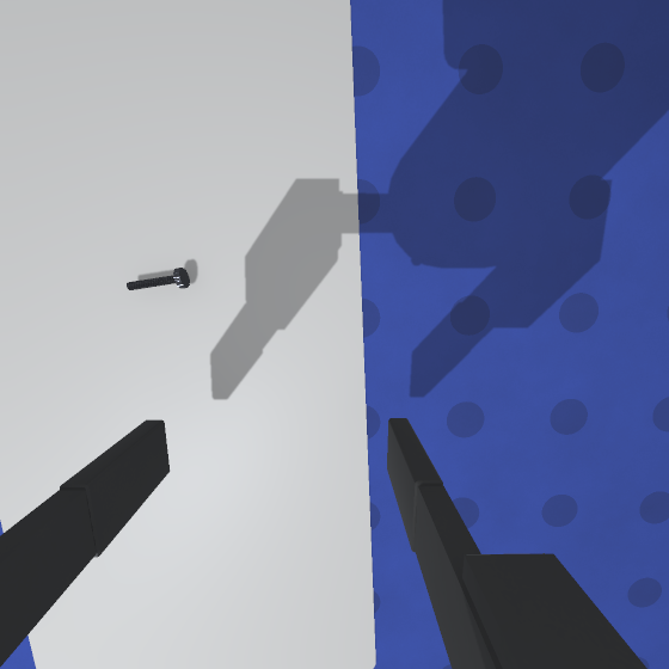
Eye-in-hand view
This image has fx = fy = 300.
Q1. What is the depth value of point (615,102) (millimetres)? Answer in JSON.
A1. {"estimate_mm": 136}

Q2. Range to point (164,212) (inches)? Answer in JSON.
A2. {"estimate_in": 5.5}

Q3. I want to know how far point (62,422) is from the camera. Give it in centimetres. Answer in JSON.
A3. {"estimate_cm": 15.3}

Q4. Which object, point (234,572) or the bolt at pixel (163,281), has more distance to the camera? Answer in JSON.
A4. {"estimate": "point (234,572)"}

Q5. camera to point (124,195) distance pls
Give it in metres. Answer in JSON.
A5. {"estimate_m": 0.138}

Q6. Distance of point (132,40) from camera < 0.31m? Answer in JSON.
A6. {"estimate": true}

